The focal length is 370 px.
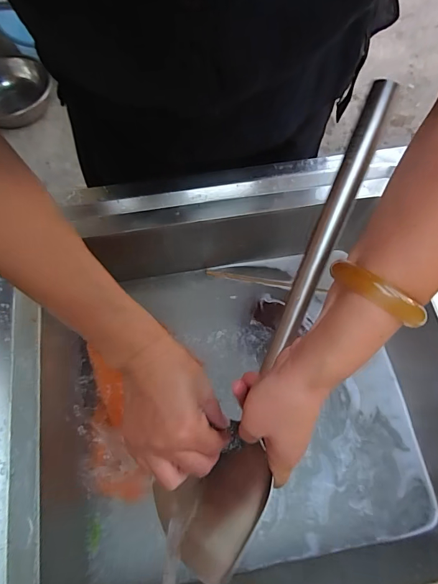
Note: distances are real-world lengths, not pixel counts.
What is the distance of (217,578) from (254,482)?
7.3 cm

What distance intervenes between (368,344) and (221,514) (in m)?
0.199

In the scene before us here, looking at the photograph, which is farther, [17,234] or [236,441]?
[236,441]

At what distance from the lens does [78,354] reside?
1.774 ft

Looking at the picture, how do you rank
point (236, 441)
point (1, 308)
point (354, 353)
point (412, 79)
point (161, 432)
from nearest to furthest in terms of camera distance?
point (354, 353) → point (161, 432) → point (236, 441) → point (1, 308) → point (412, 79)

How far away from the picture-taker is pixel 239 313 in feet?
1.937

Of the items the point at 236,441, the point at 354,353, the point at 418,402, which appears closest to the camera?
the point at 354,353

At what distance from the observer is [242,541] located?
0.305m

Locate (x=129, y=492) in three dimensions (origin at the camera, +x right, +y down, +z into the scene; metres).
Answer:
(-0.114, 0.255, 0.482)

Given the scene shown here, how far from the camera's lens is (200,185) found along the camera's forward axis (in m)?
0.475

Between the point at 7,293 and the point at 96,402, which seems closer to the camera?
the point at 7,293

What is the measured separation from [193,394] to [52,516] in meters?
0.215

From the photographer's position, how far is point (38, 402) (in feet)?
1.274

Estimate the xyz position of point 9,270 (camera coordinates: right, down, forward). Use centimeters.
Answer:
(-15.1, -1.5, 26.7)

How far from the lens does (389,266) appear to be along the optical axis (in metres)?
0.249

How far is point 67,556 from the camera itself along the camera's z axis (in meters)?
0.408

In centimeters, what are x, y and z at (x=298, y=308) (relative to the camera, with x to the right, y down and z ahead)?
(6.7, 1.4, 31.5)

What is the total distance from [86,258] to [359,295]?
0.210 m

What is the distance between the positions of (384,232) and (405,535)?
433 millimetres

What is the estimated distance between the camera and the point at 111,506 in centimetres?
49.0

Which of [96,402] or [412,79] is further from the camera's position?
[412,79]

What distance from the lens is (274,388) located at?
0.286 m

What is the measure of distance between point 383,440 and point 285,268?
0.936ft
